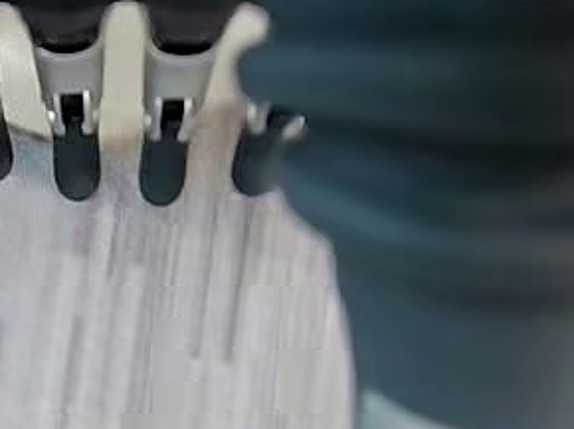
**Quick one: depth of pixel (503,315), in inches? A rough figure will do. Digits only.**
2

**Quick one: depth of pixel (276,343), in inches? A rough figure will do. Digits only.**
39

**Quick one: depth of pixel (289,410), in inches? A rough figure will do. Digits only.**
39

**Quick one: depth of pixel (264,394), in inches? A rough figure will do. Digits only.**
38

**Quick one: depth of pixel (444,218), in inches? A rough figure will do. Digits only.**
2

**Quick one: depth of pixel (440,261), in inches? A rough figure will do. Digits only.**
2

